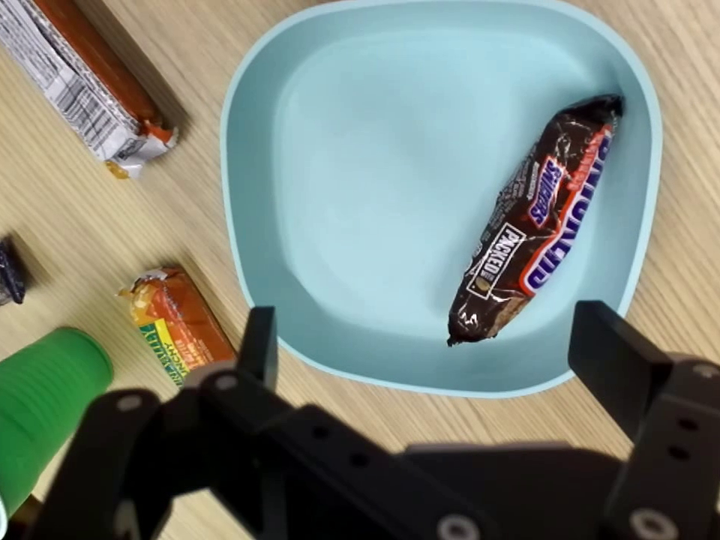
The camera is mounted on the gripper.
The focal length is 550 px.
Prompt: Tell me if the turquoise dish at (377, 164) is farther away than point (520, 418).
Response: No.

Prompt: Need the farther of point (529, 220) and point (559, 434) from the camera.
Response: Between point (559, 434) and point (529, 220), the one that lies farther from the camera is point (559, 434).

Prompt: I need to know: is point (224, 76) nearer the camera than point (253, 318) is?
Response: No.

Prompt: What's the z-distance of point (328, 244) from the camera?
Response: The estimated depth of point (328, 244) from the camera is 12 in.

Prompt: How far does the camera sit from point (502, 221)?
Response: The range from the camera to point (502, 221) is 10 in.

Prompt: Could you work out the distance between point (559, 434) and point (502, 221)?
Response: The vector from point (559, 434) to point (502, 221) has a length of 6 in.

